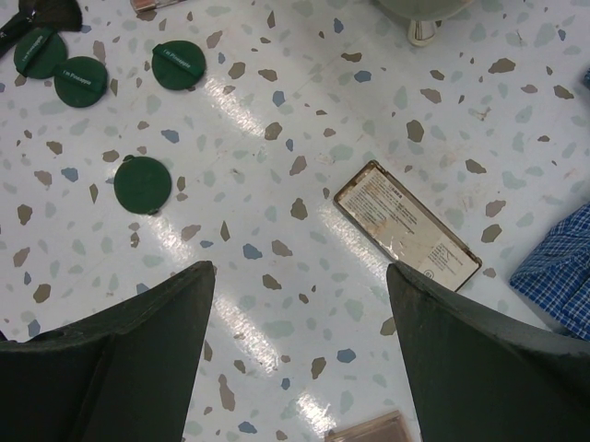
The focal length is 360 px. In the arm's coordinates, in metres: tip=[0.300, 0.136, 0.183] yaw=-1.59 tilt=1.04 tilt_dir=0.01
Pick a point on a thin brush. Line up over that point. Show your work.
Thin brush: pixel (58, 14)
Going straight down, the gripper lands at: (310, 278)
Gap right in the image: about -0.247 m
Gap up in the image: about 0.258 m
Image right, in the arm's axes = (cos(yaw), sin(yaw)) = (cos(-1.59), sin(-1.59)) = (-0.019, -1.000)
Image up, in the arm's axes = (-sin(yaw), cos(yaw)) = (1.000, -0.019)
Move = gap right * image right + gap up * image up = -0.247 * (-0.019, -1.000) + 0.258 * (1.000, -0.019) = (0.263, 0.242) m
Target = tip + move = (0.300, 0.136) + (0.263, 0.242) = (0.563, 0.378) m
Length of the move = sqrt(0.263^2 + 0.242^2) = 0.357 m
Lined up before moving (within 0.02 m)? 0.357 >= 0.02, so no
